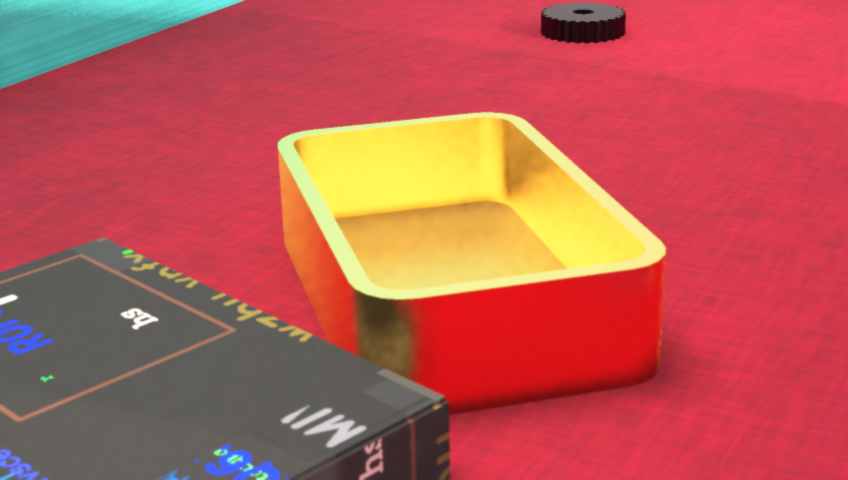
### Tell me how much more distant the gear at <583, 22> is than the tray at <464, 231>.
8.0in.

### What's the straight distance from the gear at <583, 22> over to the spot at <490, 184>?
8.1in.

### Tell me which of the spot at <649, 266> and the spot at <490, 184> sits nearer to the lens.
The spot at <649, 266>.

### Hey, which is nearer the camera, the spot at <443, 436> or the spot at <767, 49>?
The spot at <443, 436>.

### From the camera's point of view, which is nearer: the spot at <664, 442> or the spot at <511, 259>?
The spot at <664, 442>.

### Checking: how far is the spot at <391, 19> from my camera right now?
25.8in.

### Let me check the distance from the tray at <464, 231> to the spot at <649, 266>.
3.9in.

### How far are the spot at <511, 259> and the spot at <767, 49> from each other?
10.2in.

